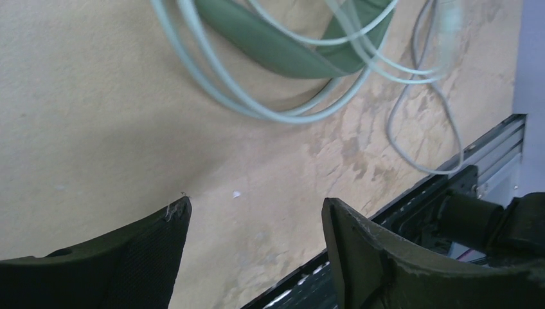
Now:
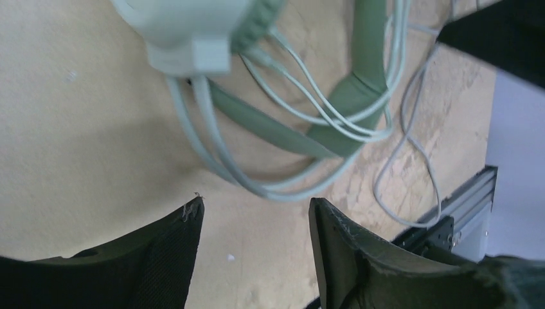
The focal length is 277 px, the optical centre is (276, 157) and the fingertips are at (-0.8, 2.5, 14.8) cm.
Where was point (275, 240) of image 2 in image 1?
[283, 179]
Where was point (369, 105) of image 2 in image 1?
[375, 18]
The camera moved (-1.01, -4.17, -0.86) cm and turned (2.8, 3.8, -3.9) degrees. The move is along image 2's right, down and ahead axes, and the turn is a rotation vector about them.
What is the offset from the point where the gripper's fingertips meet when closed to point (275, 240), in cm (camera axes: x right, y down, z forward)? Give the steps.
Same point in image 1: (283, 179)
Lens distortion: small
With the camera's turn undone = (283, 179) rotated by (-2.8, -3.8, 3.9) degrees = (263, 193)
Parallax in y = 193 - 240 = -47 px
Pixels from centre = 193 - 157 = 36 px
Depth = (focal length × move down - pixels from centre × move ahead) / parallax = (277 × (-4.17) - 36 × (-0.86)) / (-47) = (-1155.09 - (-30.96)) / (-47) = -1124.13 / (-47) = 23.9 cm
Right of the camera = (x - centre x) × depth / focal length = (275 - 276) × 23.9 / 277 = -0.1 cm
Down from the camera = (y - centre y) × depth / focal length = (240 - 157) × 23.9 / 277 = 7.2 cm
From the fingertips = (right, down, depth) - fingertips = (-0.1, 7.2, 23.9) - (-0.8, 2.5, 14.8) = (0.7, 4.7, 9.1) cm
Would the fingertips close on that exact spot? no
